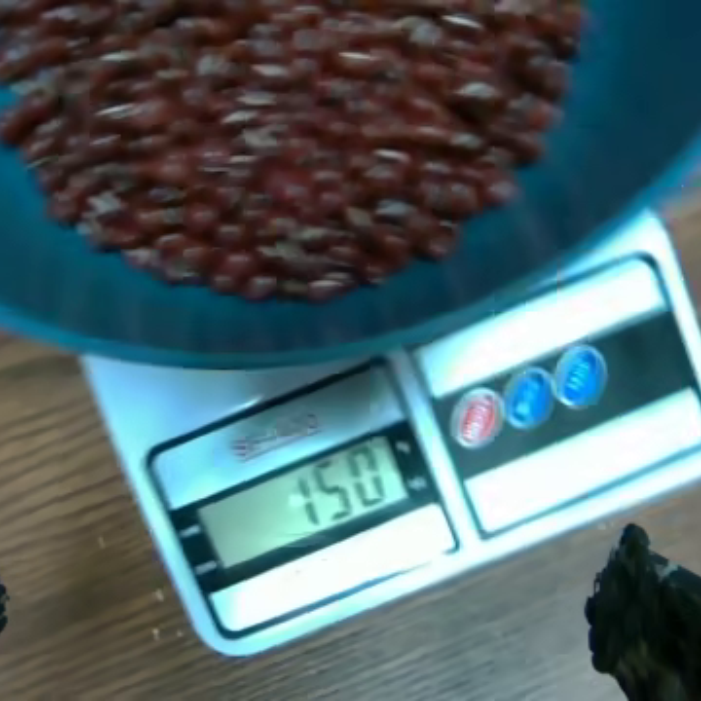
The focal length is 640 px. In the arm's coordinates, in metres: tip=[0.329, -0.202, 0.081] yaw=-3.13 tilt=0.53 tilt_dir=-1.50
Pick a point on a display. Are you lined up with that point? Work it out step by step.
Display: at (318, 493)
Spot straight below the gripper: (313, 500)
Offset right in the picture ≈ 0.001 m
Offset up in the picture ≈ 0.002 m
Picture right, in the arm's axes = (cos(yaw), sin(yaw)) = (cos(-3.13), sin(-3.13)) = (-1.000, -0.012)
Picture up, in the arm's axes = (-sin(yaw), cos(yaw)) = (0.012, -1.000)
Move = offset right × picture right + offset up × picture up = 0.001 × (-1.000, -0.012) + 0.002 × (0.012, -1.000) = (-0.001, -0.002) m
New position = tip + move = (0.329, -0.202) + (-0.001, -0.002) = (0.328, -0.204) m
Distance to move = √((-0.001)² + (-0.002)²) = 0.002 m
Lined up (within 0.02 m)? 0.002 < 0.02, so yes
